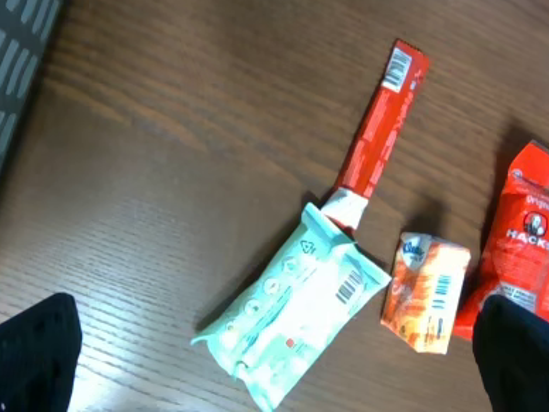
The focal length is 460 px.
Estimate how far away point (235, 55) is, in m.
0.339
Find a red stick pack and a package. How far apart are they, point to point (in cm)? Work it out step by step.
Red stick pack: pixel (406, 67), depth ≈ 35.4 cm
Package: pixel (548, 230), depth ≈ 33.3 cm
Gap across the image ≈ 15.7 cm
Depth gap = 35.4 − 33.3 = 2.1 cm
Total distance = √(gap across the image² + depth gap²) = √(15.7² + 2.1²) = 15.8 cm
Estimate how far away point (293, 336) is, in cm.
32.5
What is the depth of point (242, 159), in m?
0.340
